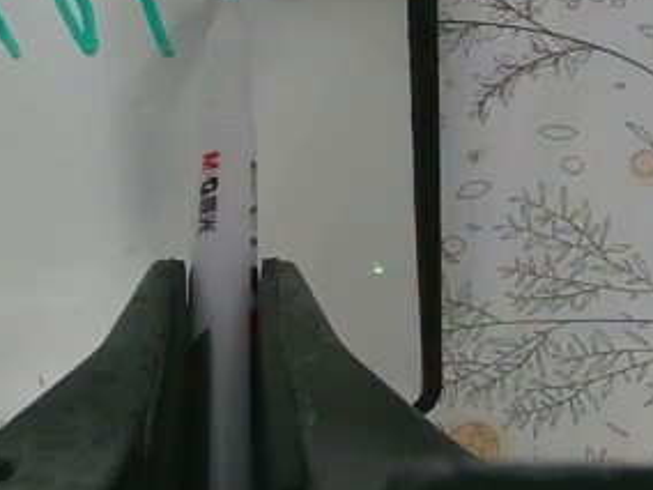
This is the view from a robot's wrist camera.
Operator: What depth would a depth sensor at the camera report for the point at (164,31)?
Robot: 18.7 centimeters.
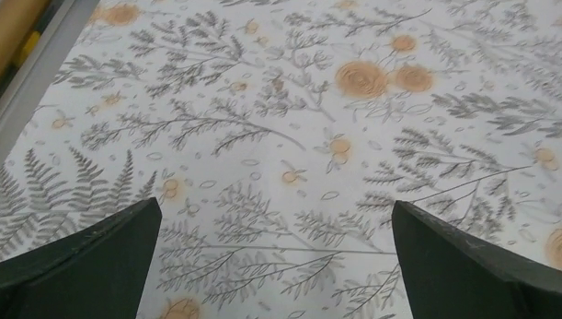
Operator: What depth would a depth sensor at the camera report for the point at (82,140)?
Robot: 28.1 centimeters.
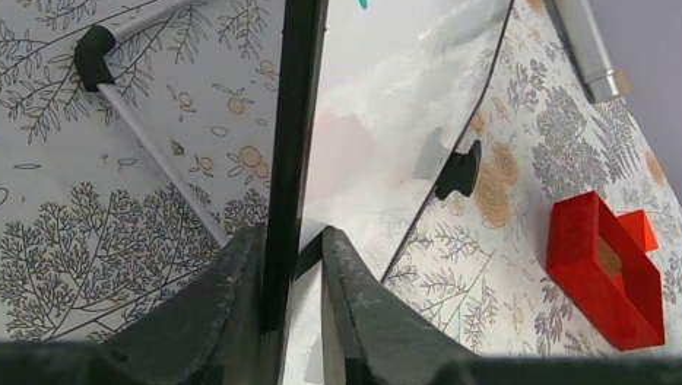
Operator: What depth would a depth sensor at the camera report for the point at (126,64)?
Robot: 23.8 centimeters.
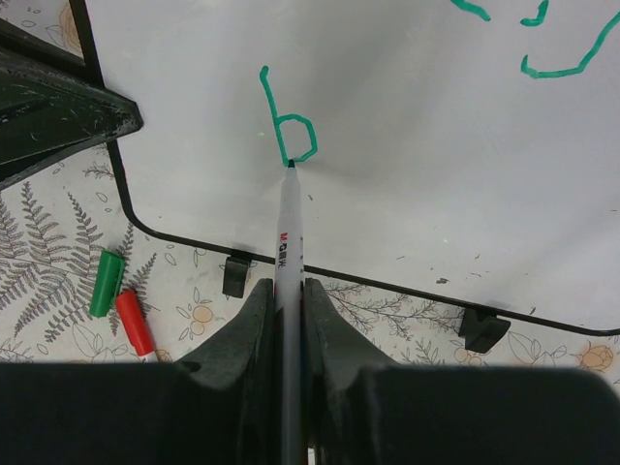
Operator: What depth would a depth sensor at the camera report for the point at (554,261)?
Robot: 21.1 centimeters.
